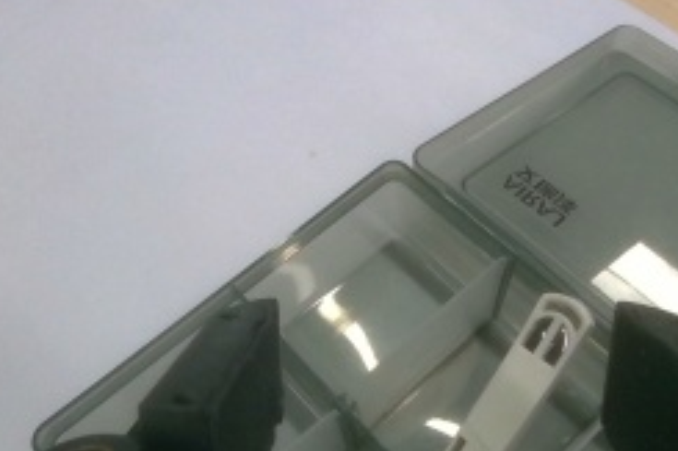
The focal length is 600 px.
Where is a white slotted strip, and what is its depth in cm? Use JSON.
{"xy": [513, 391], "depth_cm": 16.2}
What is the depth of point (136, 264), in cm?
22.1
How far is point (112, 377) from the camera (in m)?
0.159
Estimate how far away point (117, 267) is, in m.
0.221
